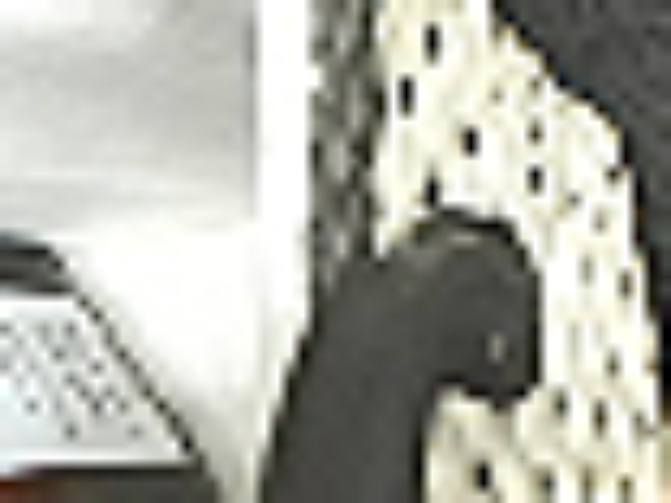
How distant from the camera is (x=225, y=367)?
325 mm

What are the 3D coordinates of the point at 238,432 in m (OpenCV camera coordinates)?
(-0.027, 0.051, 0.318)

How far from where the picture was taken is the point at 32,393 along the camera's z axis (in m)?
0.277

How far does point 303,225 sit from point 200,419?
0.606 ft

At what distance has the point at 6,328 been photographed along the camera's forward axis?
291 millimetres

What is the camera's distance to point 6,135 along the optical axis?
0.848 feet

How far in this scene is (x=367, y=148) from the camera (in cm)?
15.5

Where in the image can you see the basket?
(522, 354)

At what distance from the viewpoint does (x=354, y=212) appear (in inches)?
5.96

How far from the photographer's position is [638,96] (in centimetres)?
31.2

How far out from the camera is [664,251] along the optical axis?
302 mm

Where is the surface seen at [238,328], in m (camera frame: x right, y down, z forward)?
(-0.028, 0.022, 0.327)
